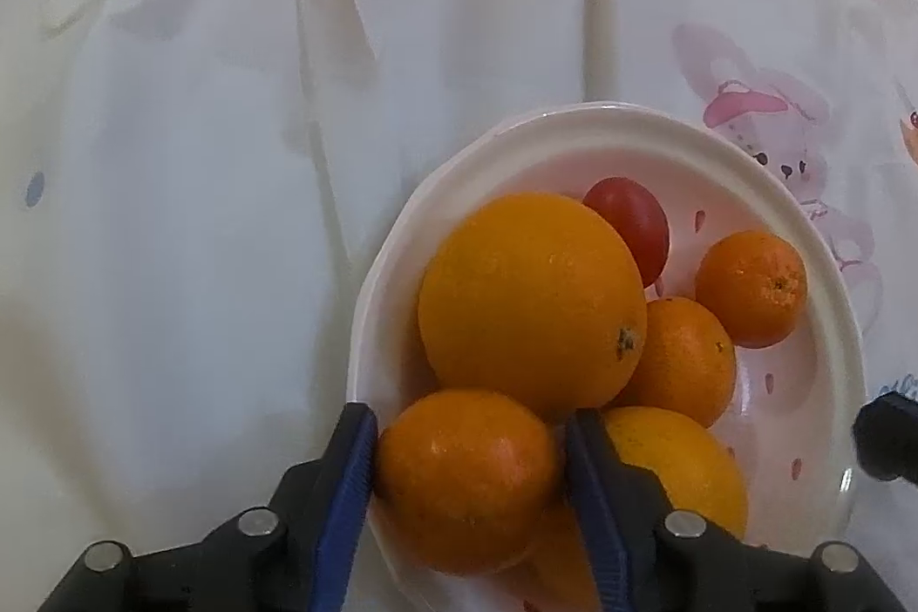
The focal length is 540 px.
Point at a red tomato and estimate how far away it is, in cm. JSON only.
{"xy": [637, 215], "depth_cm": 16.3}
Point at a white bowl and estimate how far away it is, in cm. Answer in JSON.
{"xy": [787, 425], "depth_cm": 18.4}
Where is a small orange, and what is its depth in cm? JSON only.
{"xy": [753, 287], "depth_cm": 16.3}
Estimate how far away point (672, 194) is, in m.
0.19
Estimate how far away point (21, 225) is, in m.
0.11
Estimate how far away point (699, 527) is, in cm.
7.4
